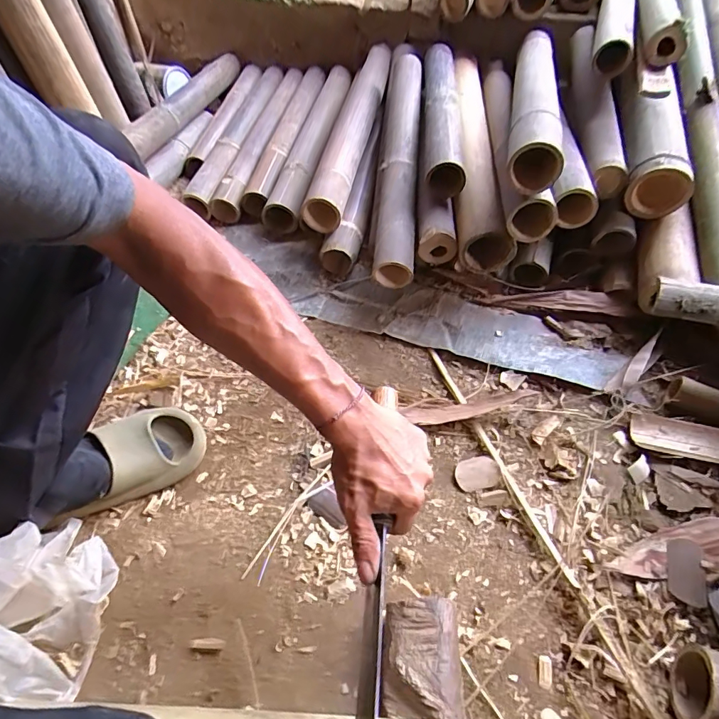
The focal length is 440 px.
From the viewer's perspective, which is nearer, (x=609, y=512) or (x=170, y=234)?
(x=170, y=234)

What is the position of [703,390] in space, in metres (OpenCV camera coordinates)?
(0.438, 0.039, 0.567)

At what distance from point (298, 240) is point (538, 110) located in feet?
1.393

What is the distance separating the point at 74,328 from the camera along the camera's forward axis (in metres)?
0.401

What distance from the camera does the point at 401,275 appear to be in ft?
2.183

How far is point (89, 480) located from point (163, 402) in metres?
0.153

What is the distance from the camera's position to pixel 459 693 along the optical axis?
15.13 inches

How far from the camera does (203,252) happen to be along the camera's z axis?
12.41 inches

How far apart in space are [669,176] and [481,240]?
278 millimetres

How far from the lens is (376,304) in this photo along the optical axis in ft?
2.336

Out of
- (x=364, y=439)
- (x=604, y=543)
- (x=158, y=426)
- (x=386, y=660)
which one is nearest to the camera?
(x=364, y=439)

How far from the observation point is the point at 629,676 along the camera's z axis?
1.378 ft

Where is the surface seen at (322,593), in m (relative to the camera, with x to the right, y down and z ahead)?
(-0.041, 0.257, 0.487)

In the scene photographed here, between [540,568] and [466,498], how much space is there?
10.7cm

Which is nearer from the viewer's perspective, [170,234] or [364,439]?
[170,234]

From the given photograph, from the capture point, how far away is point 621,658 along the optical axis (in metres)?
0.428

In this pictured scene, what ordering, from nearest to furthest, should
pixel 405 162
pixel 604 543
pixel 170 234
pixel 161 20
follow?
1. pixel 170 234
2. pixel 604 543
3. pixel 405 162
4. pixel 161 20

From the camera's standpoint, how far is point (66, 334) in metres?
0.400

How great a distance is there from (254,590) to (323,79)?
3.581ft

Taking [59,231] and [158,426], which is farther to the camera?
[158,426]

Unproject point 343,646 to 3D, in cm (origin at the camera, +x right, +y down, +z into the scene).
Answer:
(-1.6, 29.4, 45.3)

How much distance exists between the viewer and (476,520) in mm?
533

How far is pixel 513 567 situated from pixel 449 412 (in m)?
0.199
